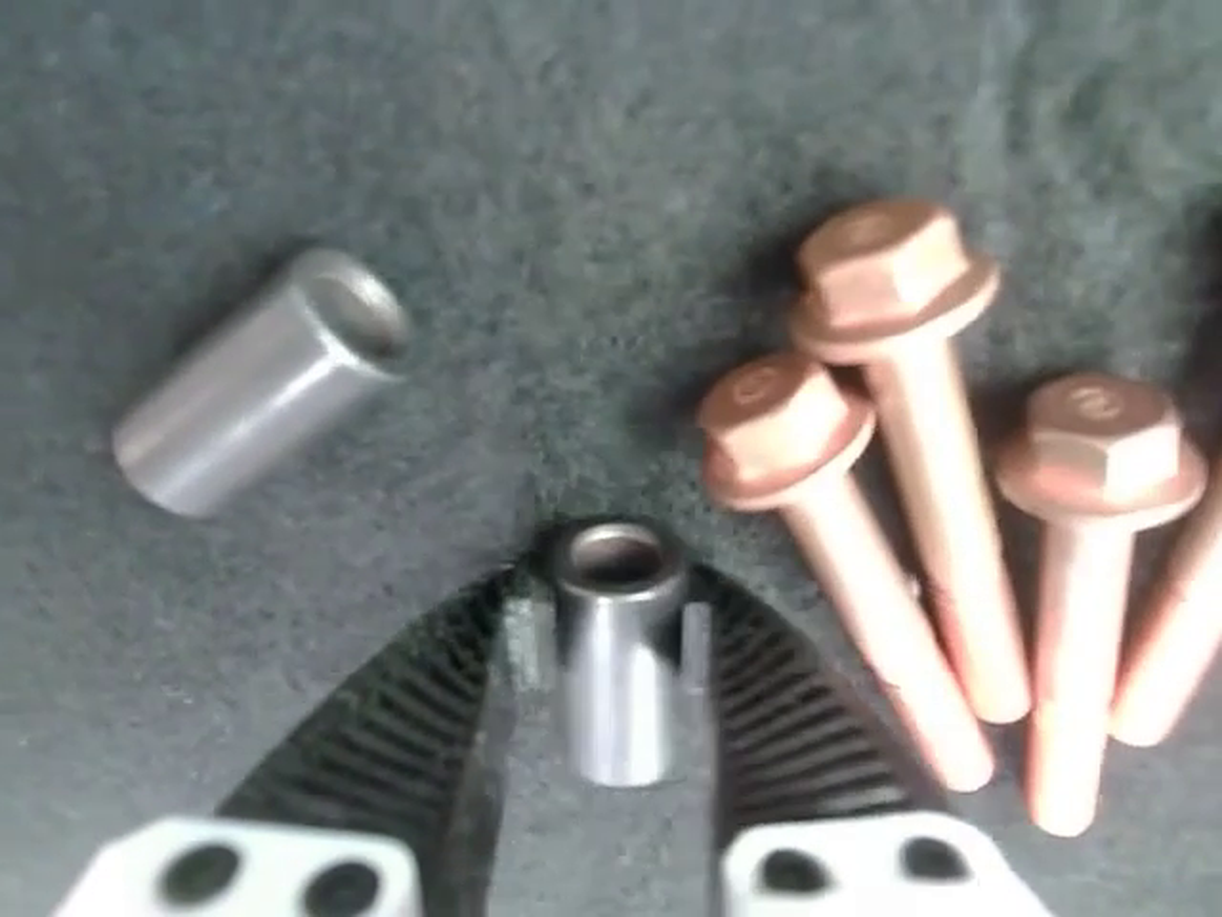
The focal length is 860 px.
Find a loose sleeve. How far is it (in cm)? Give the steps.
Position in the image: (258, 383)
Opposite edges: (146, 496), (384, 284)
Apparent span = √((384 − 146)² + (496 − 284)²) = 319 px
Physical span ≈ 4.8 cm
Depth = focal length × physical span / apparent span = 860 × 4.8 / 319 = 12.9 cm
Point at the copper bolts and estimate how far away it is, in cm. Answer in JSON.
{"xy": [896, 277], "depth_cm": 10.6}
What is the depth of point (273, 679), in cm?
15.2
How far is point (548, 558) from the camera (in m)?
0.13
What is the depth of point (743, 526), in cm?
14.0
